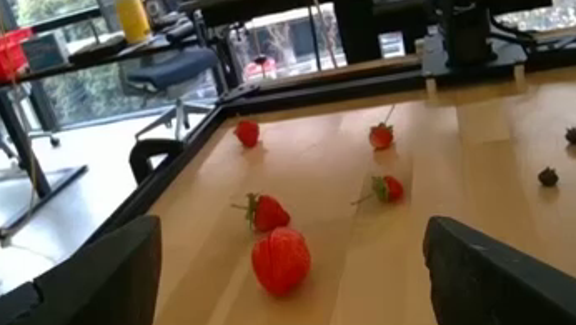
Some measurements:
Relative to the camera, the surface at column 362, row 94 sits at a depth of 78.1 centimeters.
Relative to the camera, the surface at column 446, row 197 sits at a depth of 48.3 centimeters.
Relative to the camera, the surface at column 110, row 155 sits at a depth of 314.5 centimeters.
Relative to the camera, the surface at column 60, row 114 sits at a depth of 357.0 centimeters.
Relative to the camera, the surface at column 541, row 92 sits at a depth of 64.8 centimeters.
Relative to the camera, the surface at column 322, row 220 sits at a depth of 49.5 centimeters.
